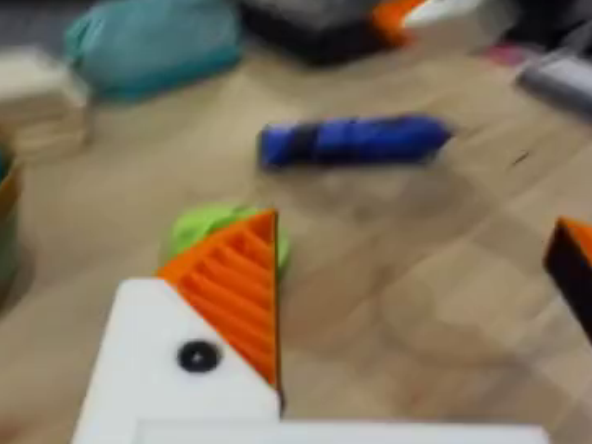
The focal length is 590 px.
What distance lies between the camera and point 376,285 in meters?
0.432

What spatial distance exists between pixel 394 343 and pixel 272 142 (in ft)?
0.725

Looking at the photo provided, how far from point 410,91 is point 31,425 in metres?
0.608

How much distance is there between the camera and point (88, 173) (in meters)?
0.504

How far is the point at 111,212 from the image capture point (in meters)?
0.464

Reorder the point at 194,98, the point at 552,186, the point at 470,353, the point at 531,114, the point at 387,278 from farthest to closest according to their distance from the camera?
the point at 531,114 → the point at 194,98 → the point at 552,186 → the point at 387,278 → the point at 470,353

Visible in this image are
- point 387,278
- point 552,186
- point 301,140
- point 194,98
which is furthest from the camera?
point 194,98

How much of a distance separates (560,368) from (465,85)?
1.683 ft

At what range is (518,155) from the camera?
2.133ft

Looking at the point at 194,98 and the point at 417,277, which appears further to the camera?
the point at 194,98

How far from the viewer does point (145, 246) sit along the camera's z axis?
434 millimetres

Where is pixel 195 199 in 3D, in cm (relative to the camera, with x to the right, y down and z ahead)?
(-8.4, -1.9, 49.3)

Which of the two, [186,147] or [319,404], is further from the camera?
[186,147]

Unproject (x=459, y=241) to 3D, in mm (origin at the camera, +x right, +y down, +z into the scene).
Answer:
(135, 16, 496)

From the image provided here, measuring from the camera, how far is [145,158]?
538 mm

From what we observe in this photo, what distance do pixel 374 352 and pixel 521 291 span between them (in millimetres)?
142

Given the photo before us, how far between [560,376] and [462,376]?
0.065 m

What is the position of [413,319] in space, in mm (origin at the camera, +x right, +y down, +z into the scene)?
(80, 66, 408)

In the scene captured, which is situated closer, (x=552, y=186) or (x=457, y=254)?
(x=457, y=254)

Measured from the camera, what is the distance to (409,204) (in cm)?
53.4

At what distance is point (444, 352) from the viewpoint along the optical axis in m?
0.386

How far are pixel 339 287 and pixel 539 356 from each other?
13.8cm

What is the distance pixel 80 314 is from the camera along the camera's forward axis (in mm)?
370
